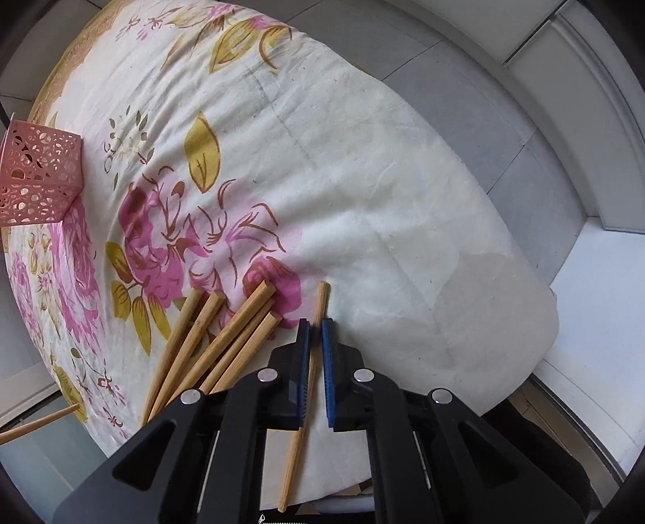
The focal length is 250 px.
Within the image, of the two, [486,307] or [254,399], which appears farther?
[486,307]

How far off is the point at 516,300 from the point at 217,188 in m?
0.177

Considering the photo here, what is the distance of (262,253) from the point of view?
12.3 cm

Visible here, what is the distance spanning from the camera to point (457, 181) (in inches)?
4.07

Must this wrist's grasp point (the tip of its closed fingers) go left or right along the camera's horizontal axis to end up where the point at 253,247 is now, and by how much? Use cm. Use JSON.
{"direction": "left", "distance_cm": 3.4}

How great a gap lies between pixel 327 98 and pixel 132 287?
17.4cm

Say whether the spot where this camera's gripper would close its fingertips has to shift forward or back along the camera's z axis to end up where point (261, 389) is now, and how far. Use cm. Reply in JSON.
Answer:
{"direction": "back", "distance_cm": 6.1}

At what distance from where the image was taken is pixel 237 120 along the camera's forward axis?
0.114 metres

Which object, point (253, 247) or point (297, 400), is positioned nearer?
point (297, 400)

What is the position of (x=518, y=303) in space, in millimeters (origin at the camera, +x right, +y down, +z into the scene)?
(113, 21, 105)

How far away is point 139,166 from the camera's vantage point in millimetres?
127

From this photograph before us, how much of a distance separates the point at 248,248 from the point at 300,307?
0.132 feet

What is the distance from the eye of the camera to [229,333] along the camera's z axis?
0.127 metres

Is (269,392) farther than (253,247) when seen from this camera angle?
No

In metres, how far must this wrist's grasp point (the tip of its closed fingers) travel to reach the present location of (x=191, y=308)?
0.076

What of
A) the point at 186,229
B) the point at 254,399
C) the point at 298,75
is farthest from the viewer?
the point at 186,229

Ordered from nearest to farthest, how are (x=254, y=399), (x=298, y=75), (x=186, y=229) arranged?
1. (x=254, y=399)
2. (x=298, y=75)
3. (x=186, y=229)

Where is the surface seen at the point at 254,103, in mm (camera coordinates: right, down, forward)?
(-35, -89, 111)

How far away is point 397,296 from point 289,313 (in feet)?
0.179

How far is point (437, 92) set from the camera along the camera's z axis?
363 mm

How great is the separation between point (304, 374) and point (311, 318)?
1.81 inches

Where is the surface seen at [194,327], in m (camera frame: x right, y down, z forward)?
(-0.073, 0.036, 0.132)

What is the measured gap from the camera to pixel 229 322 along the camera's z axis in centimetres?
12.7

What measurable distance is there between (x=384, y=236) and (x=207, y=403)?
0.327 ft

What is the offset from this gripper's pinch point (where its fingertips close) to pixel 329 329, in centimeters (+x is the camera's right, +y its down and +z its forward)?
(0.4, -0.9, -2.1)

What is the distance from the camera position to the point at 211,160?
0.120 meters

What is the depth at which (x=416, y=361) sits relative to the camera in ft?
0.390
